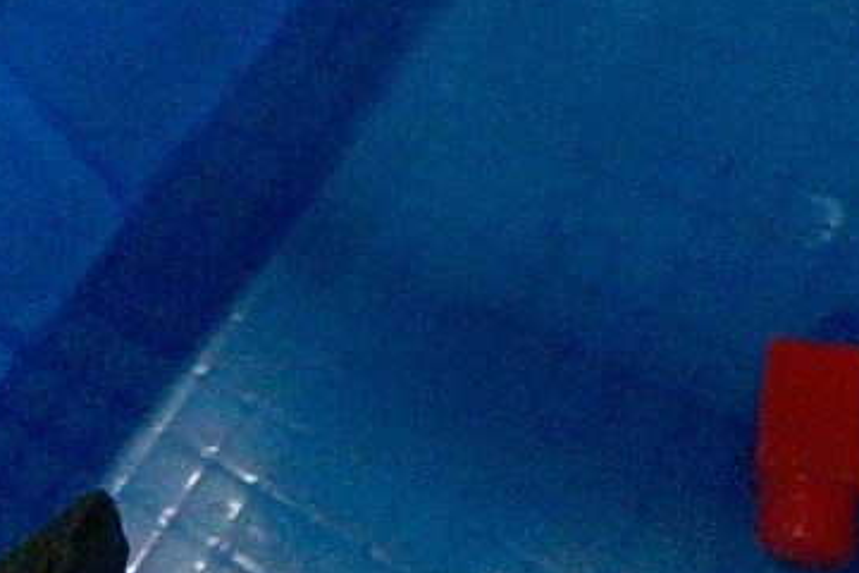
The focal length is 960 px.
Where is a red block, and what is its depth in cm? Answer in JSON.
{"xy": [824, 445], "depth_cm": 25.7}
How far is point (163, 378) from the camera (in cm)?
32.9
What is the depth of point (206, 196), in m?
0.364
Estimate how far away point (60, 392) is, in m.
0.329
